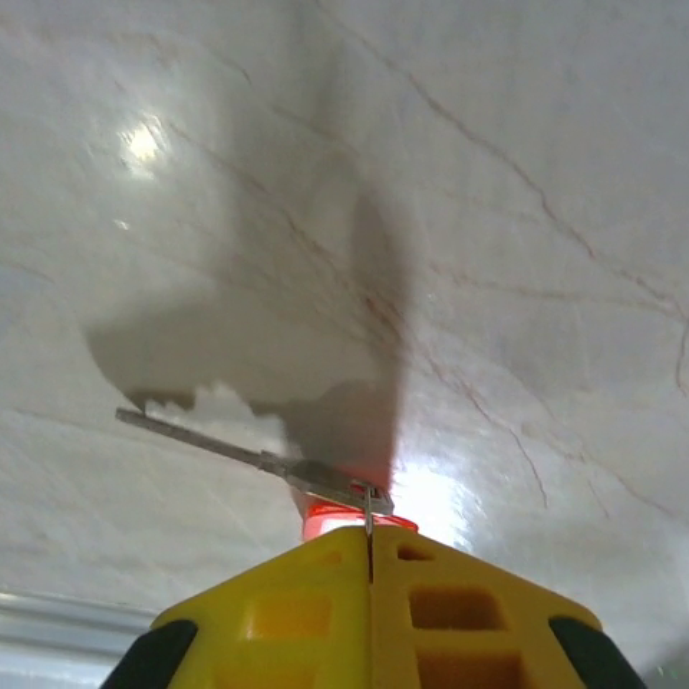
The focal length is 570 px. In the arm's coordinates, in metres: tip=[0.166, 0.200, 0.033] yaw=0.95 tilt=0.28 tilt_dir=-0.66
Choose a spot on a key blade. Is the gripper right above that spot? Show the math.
Key blade: pixel (263, 460)
Going straight down, the gripper lands at: (370, 436)
Gap right in the picture ≈ -0.022 m
Gap up in the picture ≈ -0.008 m
Picture right, in the arm's axes = (cos(yaw), sin(yaw)) = (cos(0.95), sin(0.95)) = (0.582, 0.813)
Picture up, in the arm's axes = (-sin(yaw), cos(yaw)) = (-0.813, 0.582)
Move = gap right × picture right + gap up × picture up = -0.022 × (0.582, 0.813) + (-0.008) × (-0.813, 0.582) = (-0.006, -0.023) m
Goal = tip + move = (0.166, 0.200) + (-0.006, -0.023) = (0.160, 0.177) m
Length of the move = √((-0.006)² + (-0.023)²) = 0.024 m
Lined up (within 0.02 m)? 0.024 ≥ 0.02, so no
